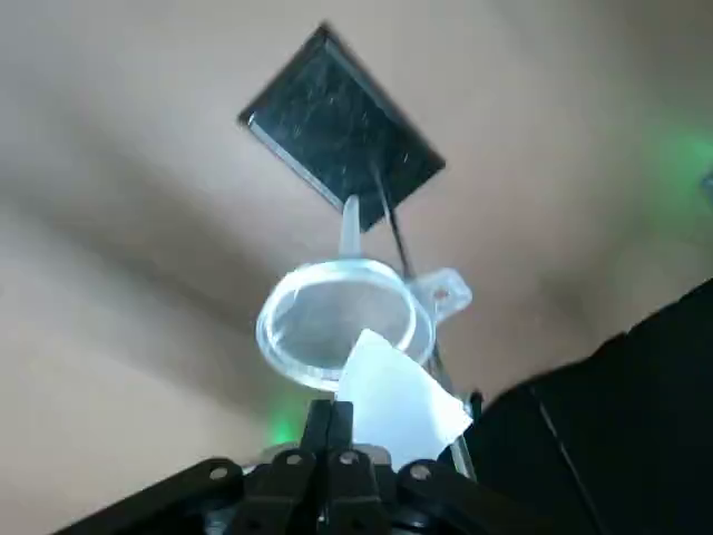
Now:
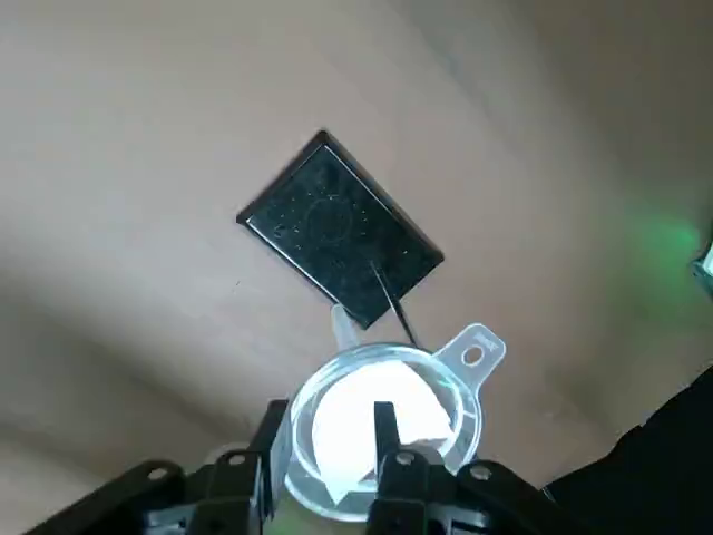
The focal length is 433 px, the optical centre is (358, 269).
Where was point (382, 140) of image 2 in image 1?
[387, 37]
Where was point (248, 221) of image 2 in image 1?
[250, 120]
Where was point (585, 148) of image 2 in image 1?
[607, 51]
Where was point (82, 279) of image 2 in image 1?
[95, 173]
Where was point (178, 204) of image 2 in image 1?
[180, 101]
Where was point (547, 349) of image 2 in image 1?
[541, 258]
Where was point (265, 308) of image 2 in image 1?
[269, 207]
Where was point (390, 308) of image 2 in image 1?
[386, 216]
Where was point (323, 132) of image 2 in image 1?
[325, 25]
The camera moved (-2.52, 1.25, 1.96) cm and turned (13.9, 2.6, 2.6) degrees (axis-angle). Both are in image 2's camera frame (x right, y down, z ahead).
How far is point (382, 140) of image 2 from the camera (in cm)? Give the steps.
In image 1: (387, 37)
Lens distortion: small
Without the rotation = (387, 37) rotated by (-13.9, -2.6, -2.6) degrees = (358, 158)
Shift in x = 358 - 382 = -24 px
Pixels from centre = 358 - 358 = 0 px
Depth = (focal length * move right - pixels from centre * move ahead) / shift = (433 * (-2.52) - 0 * 1.96) / (-24) = (-1091.16 - 0) / (-24) = -1091.16 / (-24) = 45.5 cm
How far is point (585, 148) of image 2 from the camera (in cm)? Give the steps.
In image 1: (607, 51)
Lens distortion: small
Without the rotation = (607, 51) rotated by (-13.9, -2.6, -2.6) degrees = (555, 165)
Shift in x = 555 - 585 = -30 px
Pixels from centre = 555 - 358 = 197 px
Depth = (focal length * move right - pixels from centre * move ahead) / shift = (433 * (-2.52) - 197 * 1.96) / (-30) = (-1091.16 - 386.12) / (-30) = -1477.28 / (-30) = 49.2 cm
